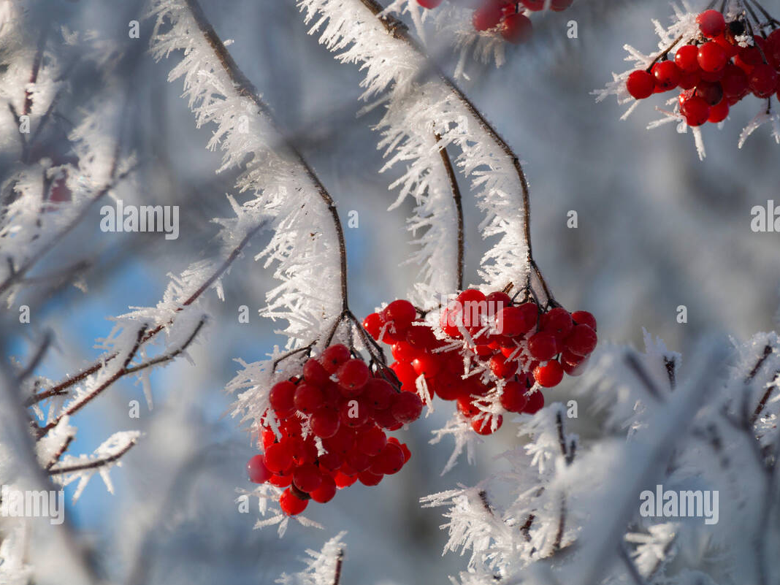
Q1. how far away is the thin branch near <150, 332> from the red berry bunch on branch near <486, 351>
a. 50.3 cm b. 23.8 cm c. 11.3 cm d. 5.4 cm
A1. c

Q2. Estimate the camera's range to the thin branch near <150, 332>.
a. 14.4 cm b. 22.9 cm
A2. b

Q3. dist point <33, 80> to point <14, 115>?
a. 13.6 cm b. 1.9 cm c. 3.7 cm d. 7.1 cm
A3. b

